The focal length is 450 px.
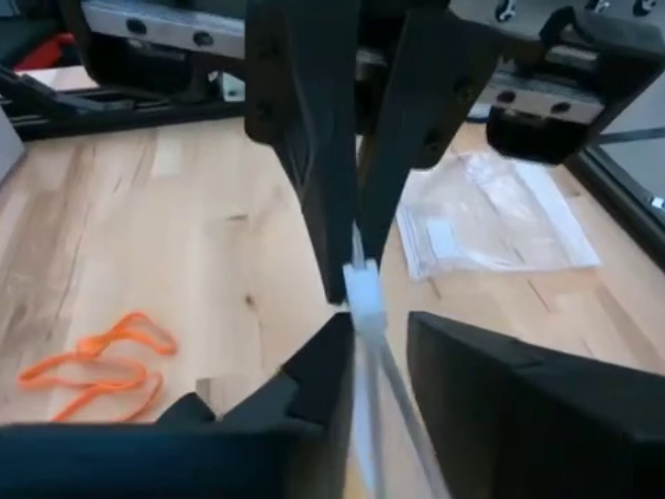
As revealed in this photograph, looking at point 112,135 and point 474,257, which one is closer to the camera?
point 474,257

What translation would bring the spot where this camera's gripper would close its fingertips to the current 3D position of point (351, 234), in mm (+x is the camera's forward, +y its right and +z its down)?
(2, -7, -23)

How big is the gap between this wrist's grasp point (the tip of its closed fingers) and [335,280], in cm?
1.6

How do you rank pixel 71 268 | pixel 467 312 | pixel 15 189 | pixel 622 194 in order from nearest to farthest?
pixel 467 312, pixel 71 268, pixel 622 194, pixel 15 189

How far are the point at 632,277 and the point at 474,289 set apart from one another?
0.126 metres

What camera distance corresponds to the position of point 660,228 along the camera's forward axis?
0.355m

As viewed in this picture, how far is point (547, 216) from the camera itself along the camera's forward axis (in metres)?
0.392

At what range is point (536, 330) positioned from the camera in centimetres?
31.1

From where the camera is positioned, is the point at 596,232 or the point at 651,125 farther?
the point at 651,125

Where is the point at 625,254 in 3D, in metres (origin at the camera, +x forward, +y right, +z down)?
(0.361, 0.238, 0.004)

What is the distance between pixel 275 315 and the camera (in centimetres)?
32.4

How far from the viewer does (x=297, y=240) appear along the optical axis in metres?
0.377

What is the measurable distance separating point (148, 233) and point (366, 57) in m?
0.303

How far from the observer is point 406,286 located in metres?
0.341

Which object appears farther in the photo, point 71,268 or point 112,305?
point 71,268

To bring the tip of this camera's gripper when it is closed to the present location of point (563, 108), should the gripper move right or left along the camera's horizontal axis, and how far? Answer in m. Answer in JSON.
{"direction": "right", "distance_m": 0.069}

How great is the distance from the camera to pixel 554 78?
151 mm

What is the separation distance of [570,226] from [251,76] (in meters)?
0.339

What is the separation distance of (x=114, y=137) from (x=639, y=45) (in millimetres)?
494

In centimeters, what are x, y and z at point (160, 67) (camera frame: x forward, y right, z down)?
(16.2, -6.2, -6.5)

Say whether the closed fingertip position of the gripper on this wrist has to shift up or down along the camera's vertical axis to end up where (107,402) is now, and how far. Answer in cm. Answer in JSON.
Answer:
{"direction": "down", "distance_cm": 7.6}

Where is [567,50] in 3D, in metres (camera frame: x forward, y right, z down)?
(0.143, 0.075, -0.064)

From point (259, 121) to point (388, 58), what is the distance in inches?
1.82

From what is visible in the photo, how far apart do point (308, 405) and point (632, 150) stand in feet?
6.709

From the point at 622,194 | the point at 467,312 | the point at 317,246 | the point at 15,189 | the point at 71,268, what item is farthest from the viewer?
the point at 15,189

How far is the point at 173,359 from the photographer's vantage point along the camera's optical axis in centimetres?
30.1

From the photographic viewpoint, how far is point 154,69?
0.161 m
